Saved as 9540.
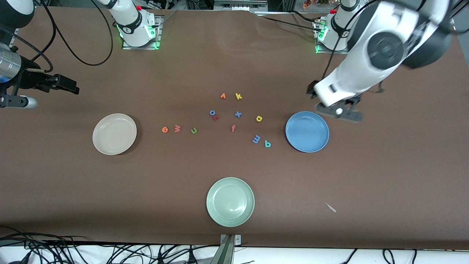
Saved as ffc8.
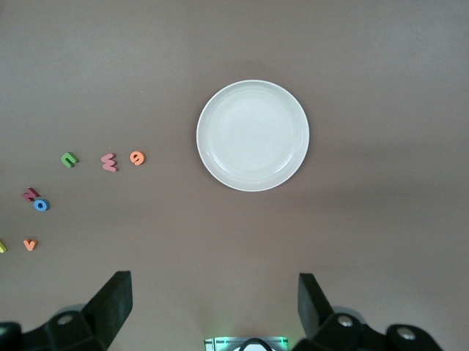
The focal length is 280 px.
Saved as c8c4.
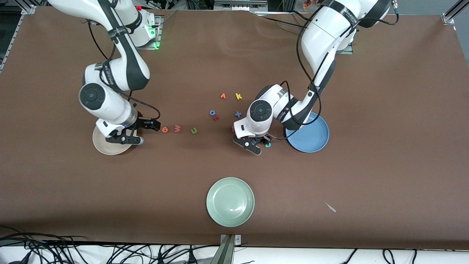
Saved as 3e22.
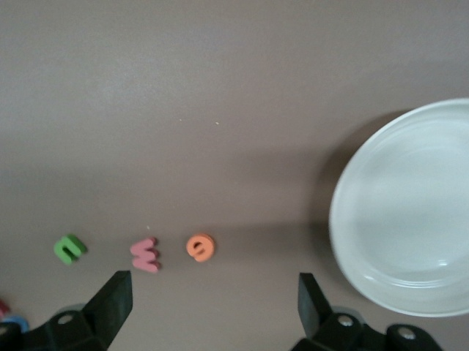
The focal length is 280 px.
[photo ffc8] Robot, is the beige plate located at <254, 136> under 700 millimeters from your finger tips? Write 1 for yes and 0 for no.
1
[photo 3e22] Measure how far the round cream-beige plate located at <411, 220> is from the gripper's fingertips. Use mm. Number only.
205
